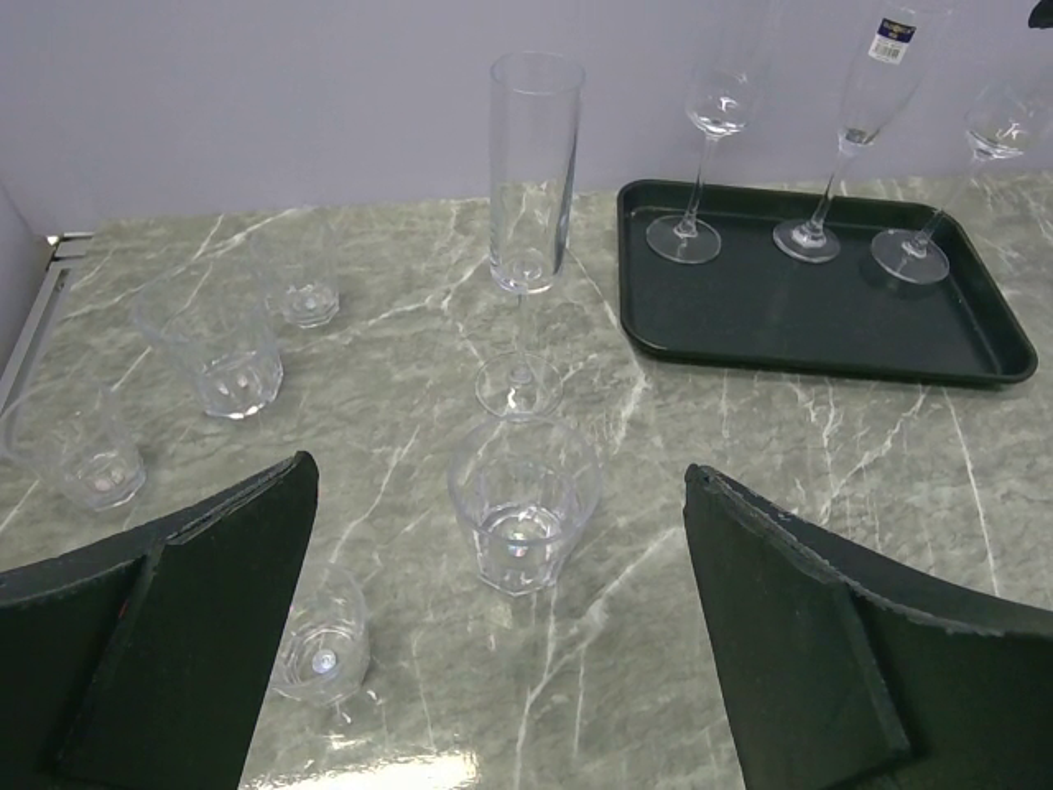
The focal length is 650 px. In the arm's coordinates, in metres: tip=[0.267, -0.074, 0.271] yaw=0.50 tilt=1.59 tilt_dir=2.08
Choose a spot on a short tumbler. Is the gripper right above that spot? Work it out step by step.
Short tumbler: pixel (524, 476)
Where the gripper would land: (486, 742)
Error right in the picture ≈ 0.016 m
Error up in the picture ≈ 0.169 m
Picture right, in the arm's axes = (cos(yaw), sin(yaw)) = (cos(0.50), sin(0.50)) = (0.878, 0.479)
Picture up, in the arm's axes = (-sin(yaw), cos(yaw)) = (-0.479, 0.878)
Move = error right × picture right + error up × picture up = 0.016 × (0.878, 0.479) + 0.169 × (-0.479, 0.878) = (-0.067, 0.156) m
Goal = tip + move = (0.267, -0.074) + (-0.067, 0.156) = (0.200, 0.082) m
Distance to move = √((-0.067)² + 0.156²) = 0.170 m
Lined up (within 0.02 m)? 0.170 ≥ 0.02, so no
